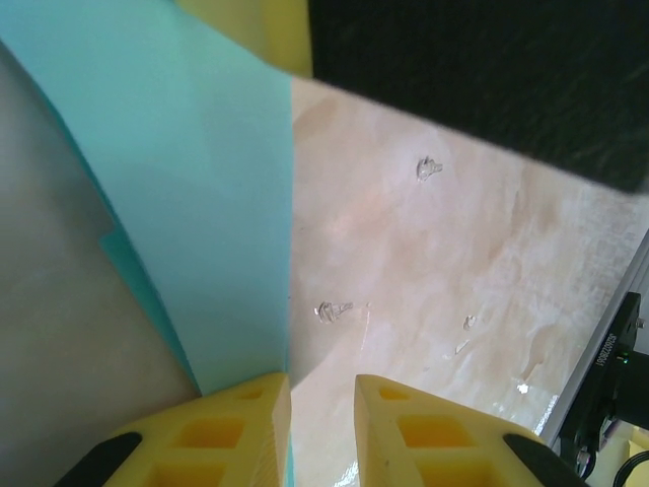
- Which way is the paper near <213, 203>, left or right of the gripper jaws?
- Left
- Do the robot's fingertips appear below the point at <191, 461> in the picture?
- No
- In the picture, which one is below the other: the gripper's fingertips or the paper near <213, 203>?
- The gripper's fingertips
